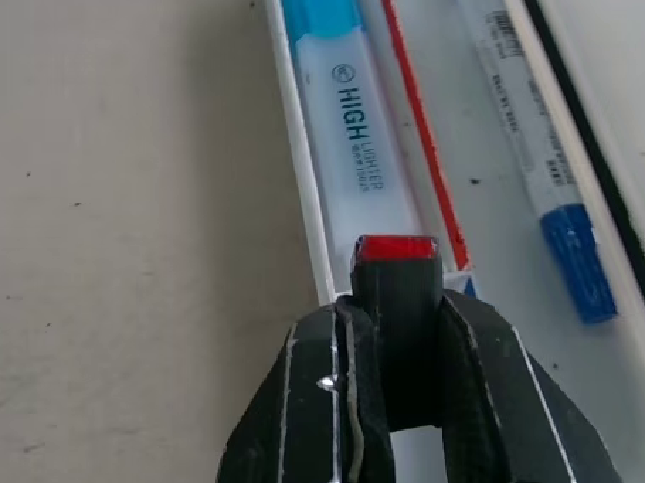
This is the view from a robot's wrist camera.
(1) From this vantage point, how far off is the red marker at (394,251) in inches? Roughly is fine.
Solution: around 4 in
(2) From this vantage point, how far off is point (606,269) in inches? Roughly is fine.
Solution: around 6 in
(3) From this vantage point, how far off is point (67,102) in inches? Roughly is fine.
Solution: around 8 in
